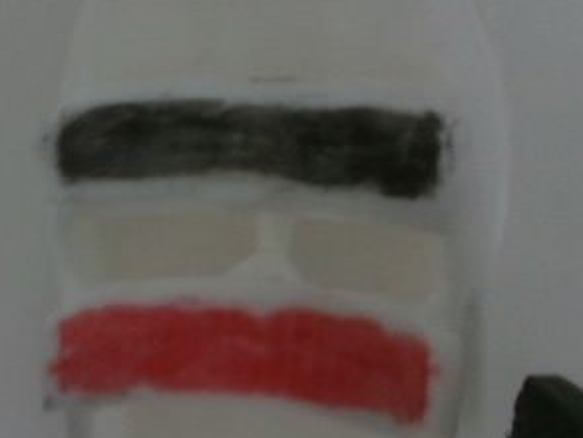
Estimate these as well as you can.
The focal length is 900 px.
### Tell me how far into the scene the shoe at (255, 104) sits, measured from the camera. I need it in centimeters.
12.3

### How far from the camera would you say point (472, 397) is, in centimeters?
14.7

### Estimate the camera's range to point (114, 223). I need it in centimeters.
12.9

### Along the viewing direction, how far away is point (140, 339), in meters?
0.127

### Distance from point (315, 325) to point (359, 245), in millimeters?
13

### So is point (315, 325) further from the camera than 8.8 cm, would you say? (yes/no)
Yes

